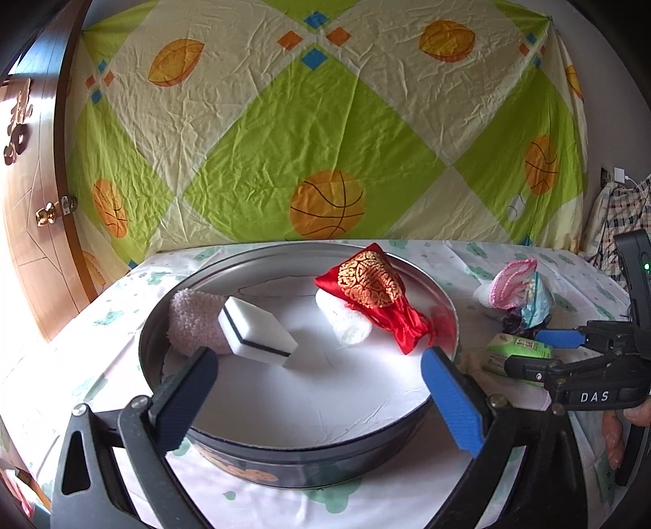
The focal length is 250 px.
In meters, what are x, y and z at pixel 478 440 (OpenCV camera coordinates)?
(0.051, 0.051, 0.054)

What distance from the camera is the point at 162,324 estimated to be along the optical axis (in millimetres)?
200

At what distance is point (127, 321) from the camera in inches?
11.06

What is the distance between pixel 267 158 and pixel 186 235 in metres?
0.25

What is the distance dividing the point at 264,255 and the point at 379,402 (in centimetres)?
22.3

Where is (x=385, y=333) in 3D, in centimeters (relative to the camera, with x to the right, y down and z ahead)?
(6.9, 5.6, 24.2)

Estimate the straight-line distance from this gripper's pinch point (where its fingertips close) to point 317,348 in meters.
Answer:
0.11

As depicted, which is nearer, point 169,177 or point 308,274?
point 308,274

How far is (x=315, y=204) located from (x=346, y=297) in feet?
0.89

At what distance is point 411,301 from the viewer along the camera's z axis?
24.7 cm

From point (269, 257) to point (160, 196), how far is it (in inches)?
13.62

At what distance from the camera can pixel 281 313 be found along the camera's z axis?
0.28 m

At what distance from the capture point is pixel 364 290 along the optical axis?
22.8 cm

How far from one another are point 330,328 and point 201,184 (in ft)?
1.28

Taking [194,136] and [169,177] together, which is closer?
[194,136]

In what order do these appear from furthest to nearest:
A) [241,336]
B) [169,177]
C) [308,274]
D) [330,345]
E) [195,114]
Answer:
1. [169,177]
2. [195,114]
3. [308,274]
4. [330,345]
5. [241,336]

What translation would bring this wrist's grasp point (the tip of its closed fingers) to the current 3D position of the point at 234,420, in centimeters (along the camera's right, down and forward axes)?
(-6.4, 7.3, 2.9)

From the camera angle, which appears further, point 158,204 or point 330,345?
point 158,204

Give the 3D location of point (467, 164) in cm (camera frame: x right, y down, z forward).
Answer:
(30.6, -23.3, 40.5)

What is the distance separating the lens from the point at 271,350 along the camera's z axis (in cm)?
19.7

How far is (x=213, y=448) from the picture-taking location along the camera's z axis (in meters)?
0.09

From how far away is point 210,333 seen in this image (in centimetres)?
20.6

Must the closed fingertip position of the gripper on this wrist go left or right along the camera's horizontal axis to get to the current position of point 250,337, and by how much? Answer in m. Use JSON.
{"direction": "left", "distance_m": 0.052}

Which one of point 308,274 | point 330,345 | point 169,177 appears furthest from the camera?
point 169,177

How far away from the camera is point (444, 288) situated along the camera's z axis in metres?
0.32

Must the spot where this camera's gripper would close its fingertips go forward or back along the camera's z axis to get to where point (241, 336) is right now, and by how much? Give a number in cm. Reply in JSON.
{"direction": "forward", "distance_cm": 5.0}

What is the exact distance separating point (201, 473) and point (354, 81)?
55.0cm
